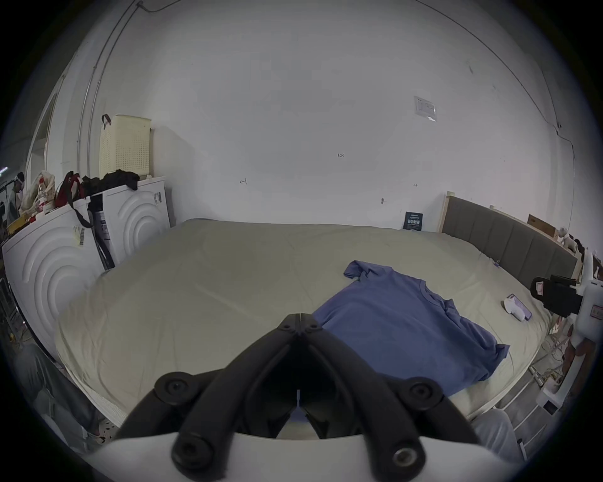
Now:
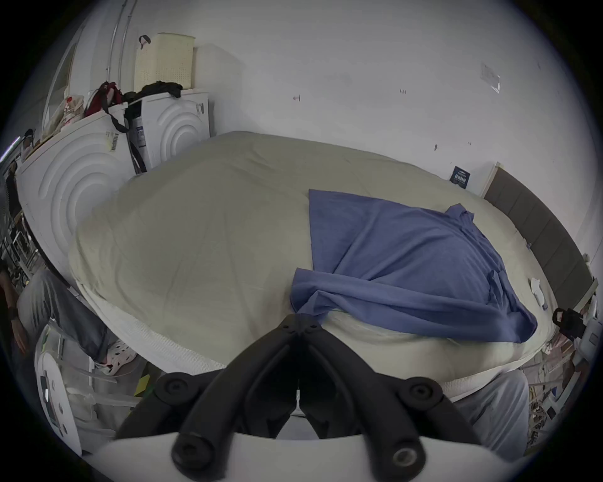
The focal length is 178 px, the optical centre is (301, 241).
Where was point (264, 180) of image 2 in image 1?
[207, 289]
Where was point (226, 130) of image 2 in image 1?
[185, 218]
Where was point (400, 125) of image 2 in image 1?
[344, 189]
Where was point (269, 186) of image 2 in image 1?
[211, 296]
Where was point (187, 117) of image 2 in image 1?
[146, 208]
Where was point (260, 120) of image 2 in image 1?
[214, 206]
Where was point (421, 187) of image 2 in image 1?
[367, 255]
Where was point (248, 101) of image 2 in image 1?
[201, 187]
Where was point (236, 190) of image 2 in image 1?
[182, 301]
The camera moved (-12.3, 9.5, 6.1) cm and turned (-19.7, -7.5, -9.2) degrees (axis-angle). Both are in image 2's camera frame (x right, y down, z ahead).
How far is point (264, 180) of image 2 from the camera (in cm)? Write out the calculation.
Match in image 1: (207, 289)
Lens distortion: too large to triangulate
Depth by eye ~ 46.7 cm
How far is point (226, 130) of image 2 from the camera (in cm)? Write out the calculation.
Match in image 1: (185, 218)
Lens distortion: too large to triangulate
Depth by eye ~ 109.0 cm
